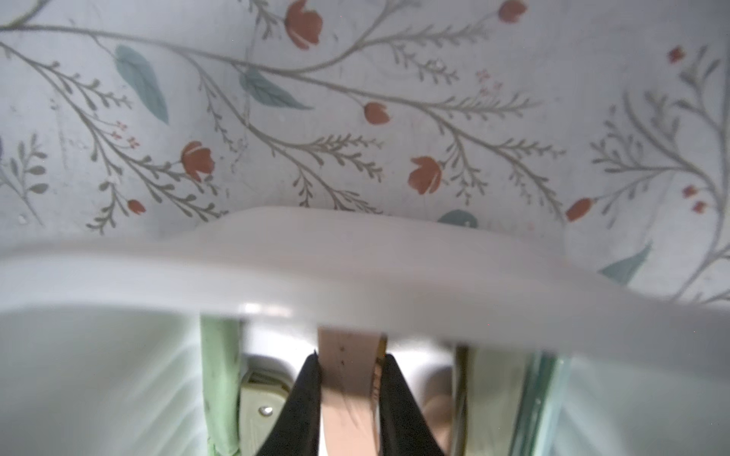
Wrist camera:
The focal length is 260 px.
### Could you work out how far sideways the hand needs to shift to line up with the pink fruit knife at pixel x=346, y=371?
left 0.3 cm

